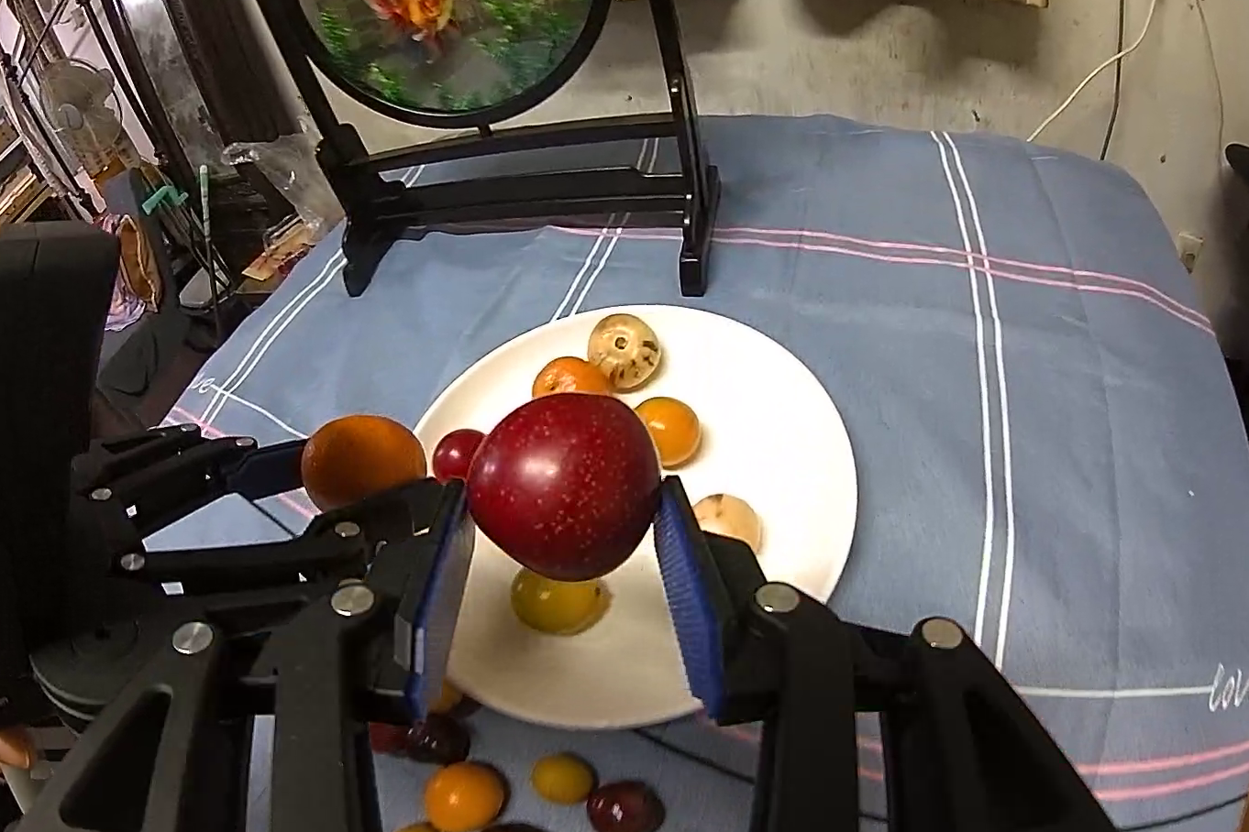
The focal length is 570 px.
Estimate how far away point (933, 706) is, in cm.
5.0
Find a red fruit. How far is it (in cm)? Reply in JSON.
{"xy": [455, 453], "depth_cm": 30.9}
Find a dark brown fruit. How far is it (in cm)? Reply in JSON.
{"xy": [623, 812], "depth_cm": 17.6}
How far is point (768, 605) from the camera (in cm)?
7.4
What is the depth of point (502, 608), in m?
0.273
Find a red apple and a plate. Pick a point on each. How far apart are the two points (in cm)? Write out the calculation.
Red apple: pixel (562, 481), depth ~ 10.0 cm
Plate: pixel (776, 444), depth ~ 28.9 cm
Gap in the image plane ~ 11.7 cm
Depth gap = 28.9 - 10.0 = 18.9 cm
Distance = sqrt(gap in the image plane**2 + depth gap**2) = sqrt(11.7**2 + 18.9**2) = 22.2 cm
